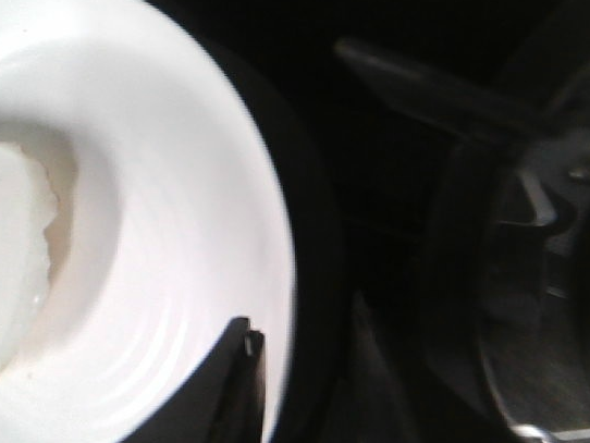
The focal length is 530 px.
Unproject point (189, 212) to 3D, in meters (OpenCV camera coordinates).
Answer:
(-0.031, -0.003, 0.159)

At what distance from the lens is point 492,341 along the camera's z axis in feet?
0.425

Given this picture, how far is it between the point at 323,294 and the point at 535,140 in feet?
0.225

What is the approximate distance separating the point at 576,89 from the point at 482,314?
2.18 inches

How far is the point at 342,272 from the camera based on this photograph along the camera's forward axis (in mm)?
153

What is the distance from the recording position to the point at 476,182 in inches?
5.09

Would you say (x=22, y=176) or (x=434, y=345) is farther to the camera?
(x=22, y=176)

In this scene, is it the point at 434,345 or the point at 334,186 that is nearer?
the point at 434,345

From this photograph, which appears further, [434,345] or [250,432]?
[434,345]

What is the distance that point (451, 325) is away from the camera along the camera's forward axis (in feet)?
0.432

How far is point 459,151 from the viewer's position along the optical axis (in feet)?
0.427

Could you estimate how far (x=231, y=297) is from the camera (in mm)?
153

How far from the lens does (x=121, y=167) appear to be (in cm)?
16.8

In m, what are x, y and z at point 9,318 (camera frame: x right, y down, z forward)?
(-0.087, 0.029, 0.165)

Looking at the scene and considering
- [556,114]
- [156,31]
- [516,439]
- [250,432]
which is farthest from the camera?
[156,31]

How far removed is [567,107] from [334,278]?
7.3 cm

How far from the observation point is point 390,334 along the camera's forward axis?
0.305ft

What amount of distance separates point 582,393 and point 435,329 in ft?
0.114

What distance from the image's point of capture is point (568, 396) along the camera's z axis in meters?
0.126

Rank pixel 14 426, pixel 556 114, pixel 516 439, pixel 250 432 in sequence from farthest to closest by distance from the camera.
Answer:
pixel 14 426, pixel 556 114, pixel 250 432, pixel 516 439

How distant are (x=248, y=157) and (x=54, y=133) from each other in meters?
0.072

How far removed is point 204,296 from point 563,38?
0.113m

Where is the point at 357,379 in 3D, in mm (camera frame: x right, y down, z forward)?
(12, 30, 103)
